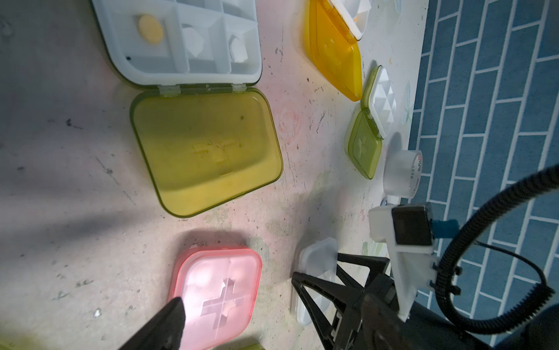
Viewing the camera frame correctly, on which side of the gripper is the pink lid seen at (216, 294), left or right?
left
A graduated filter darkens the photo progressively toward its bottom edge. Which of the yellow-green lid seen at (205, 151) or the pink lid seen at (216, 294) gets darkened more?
the pink lid
